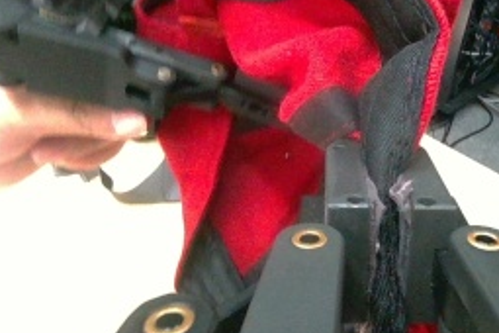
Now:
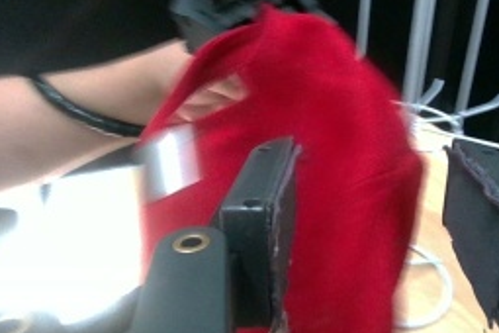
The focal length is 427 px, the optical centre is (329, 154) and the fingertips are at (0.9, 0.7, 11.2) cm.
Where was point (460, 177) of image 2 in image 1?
[357, 307]
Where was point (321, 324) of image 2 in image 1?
out of view
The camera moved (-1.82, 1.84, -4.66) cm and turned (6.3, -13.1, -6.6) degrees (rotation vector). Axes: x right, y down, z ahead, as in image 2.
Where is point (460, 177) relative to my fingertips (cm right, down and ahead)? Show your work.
Same point in image 1: (357, 307)
Lens distortion: small
With the camera's turn undone = (357, 307) rotated by (-6.3, 13.1, 6.6) degrees = (439, 378)
Shift in y = 378 - 177 = 201 px
Pixels from centre = 378 - 154 = 224 px
Depth = (focal length * move down - pixels from centre * move ahead) / shift = (427 * 1.84 - 224 * (-4.66)) / 201 = (785.68 - (-1043.84)) / 201 = 1829.52 / 201 = 9.1 cm
Right of the camera = (x - centre x) * depth / focal length = (460 - 329) * 9.1 / 427 = 2.8 cm
Down from the camera = (y - centre y) * depth / focal length = (177 - 154) * 9.1 / 427 = 0.5 cm
Offset = (right, down, depth) - fingertips = (2.8, 0.5, 9.1) - (0.9, 0.7, 11.2) = (1.9, -0.2, -2.1) cm
Would closing now pinch that exact spot? yes
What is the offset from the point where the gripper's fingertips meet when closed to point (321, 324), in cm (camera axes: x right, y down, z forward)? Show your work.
Same point in image 1: out of view, so can't triangulate
Estimated depth: about 15.3 cm
Right of the camera = (x - centre x) * depth / focal length = (321 - 329) * 15.3 / 427 = -0.3 cm
Down from the camera = (y - centre y) * depth / focal length = (324 - 154) * 15.3 / 427 = 6.1 cm
Offset = (right, down, depth) - fingertips = (-0.3, 6.1, 15.3) - (0.9, 0.7, 11.2) = (-1.2, 5.4, 4.1) cm
Would closing now pinch that exact spot? no
